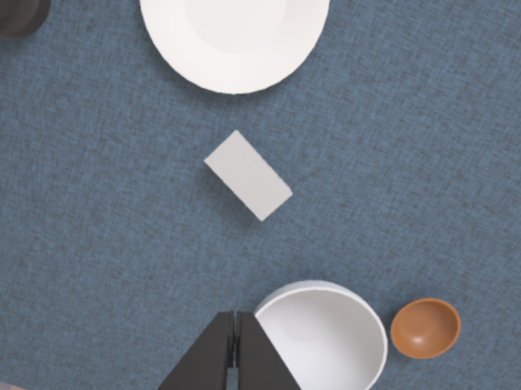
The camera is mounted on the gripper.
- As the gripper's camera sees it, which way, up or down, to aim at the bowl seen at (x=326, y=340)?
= down
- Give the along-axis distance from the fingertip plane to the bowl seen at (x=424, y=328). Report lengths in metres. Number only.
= 0.249
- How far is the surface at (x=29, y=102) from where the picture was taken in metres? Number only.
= 0.350
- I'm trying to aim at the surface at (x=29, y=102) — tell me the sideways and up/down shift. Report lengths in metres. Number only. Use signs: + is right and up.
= (-0.222, 0.087)
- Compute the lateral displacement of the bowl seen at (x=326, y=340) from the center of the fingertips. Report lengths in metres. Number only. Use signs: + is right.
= 0.097
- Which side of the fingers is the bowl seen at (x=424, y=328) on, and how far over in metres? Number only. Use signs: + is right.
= 0.213
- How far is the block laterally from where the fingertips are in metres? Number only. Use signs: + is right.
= 0.004
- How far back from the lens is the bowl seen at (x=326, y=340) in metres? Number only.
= 0.409
